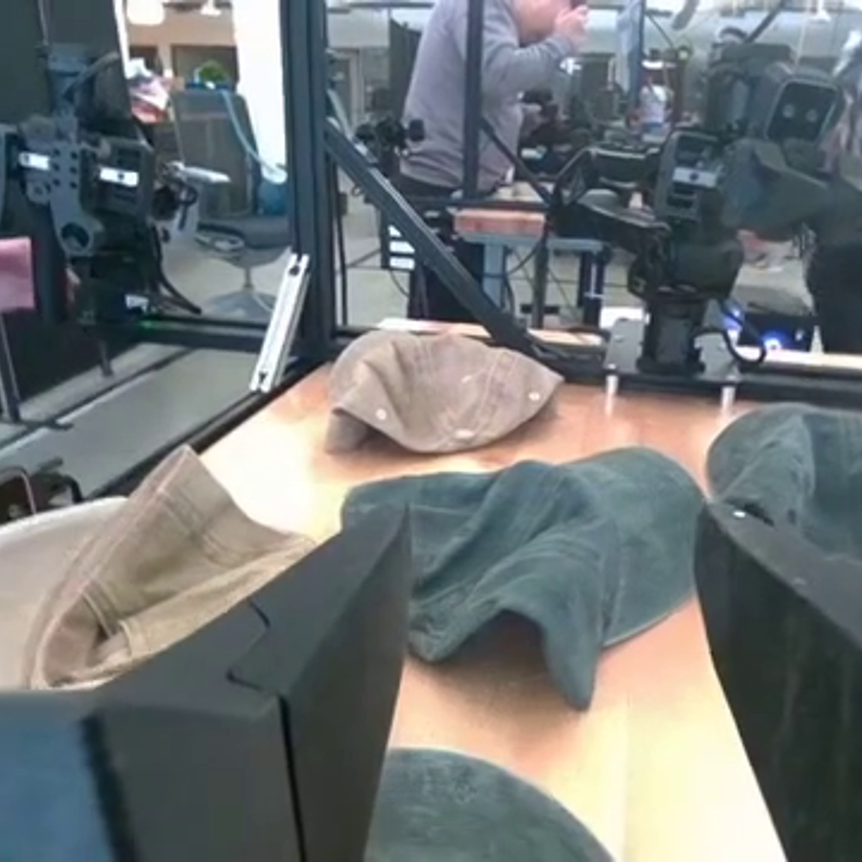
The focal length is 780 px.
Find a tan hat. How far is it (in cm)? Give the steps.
Position in the image: (441, 391)
Edges: (330, 388), (548, 398)
Size in pixels = sqrt((548 - 330)**2 + (398 - 388)**2) = 218 px
Real size ~ 17.8 cm
Depth = focal length * real size / size in pixels = 780 * 17.8 / 218 = 63.7 cm
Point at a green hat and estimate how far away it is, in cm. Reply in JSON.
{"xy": [851, 477], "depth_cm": 48.7}
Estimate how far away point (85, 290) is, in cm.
87.4
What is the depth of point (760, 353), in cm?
78.1
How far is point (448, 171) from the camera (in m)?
2.248
